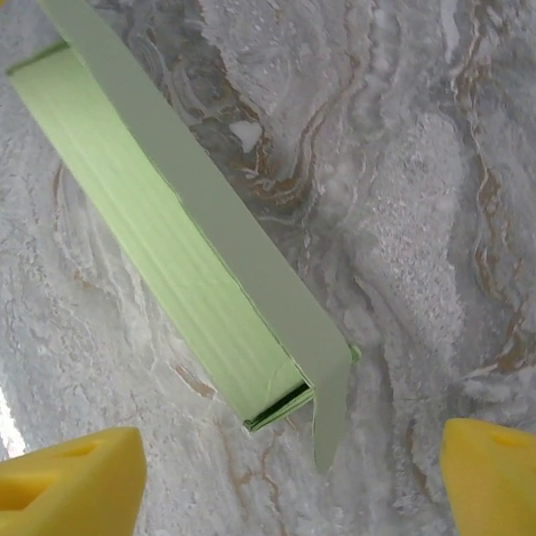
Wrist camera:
The z-distance from the camera to the pale green card is 15.8 centimeters.
Lining my fingers up with the pale green card takes a sideways move of 7.4 centimeters left.
In this camera frame, the fingers aim at the pale green card once they move up.
